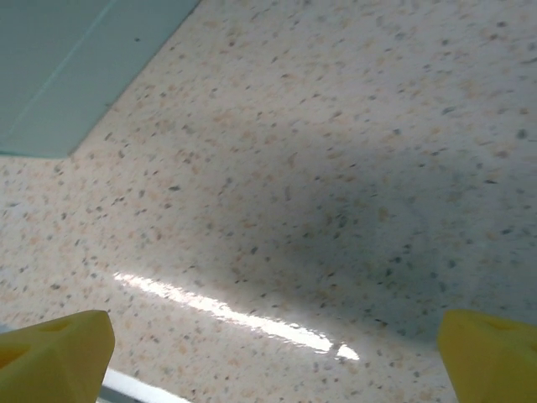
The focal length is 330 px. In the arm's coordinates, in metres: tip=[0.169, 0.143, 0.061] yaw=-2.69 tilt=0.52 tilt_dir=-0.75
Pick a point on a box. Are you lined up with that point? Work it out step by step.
Box: at (75, 67)
Where the gripper would land: (297, 286)
Offset right in the image ≈ -0.082 m
Offset up in the image ≈ 0.091 m
Image right, in the arm's axes = (cos(yaw), sin(yaw)) = (cos(-2.69), sin(-2.69)) = (-0.900, -0.436)
Image up, in the arm's axes = (-sin(yaw), cos(yaw)) = (0.436, -0.900)
Move = offset right × image right + offset up × image up = -0.082 × (-0.900, -0.436) + 0.091 × (0.436, -0.900) = (0.113, -0.046) m
Target = tip + move = (0.169, 0.143) + (0.113, -0.046) = (0.282, 0.097) m
Length of the move = √(0.113² + (-0.046)²) = 0.122 m
Lined up (within 0.02 m)? 0.122 ≥ 0.02, so no
